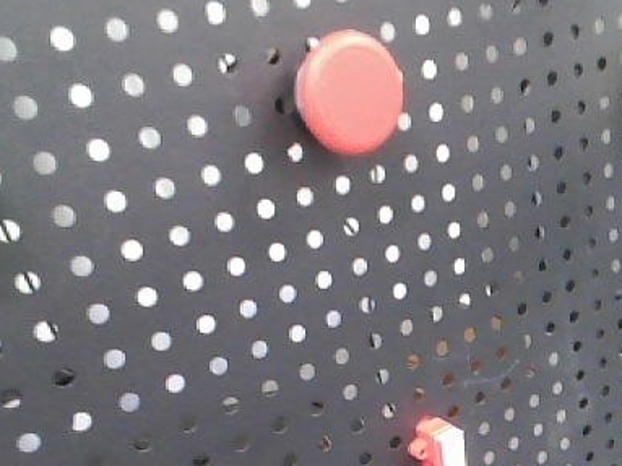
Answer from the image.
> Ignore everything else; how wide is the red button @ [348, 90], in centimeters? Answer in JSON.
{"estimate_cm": 3.7}
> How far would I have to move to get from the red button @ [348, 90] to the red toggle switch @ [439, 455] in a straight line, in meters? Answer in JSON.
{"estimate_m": 0.149}
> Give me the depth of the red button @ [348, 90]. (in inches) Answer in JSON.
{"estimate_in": 10.2}
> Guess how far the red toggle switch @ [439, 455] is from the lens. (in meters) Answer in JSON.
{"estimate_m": 0.329}
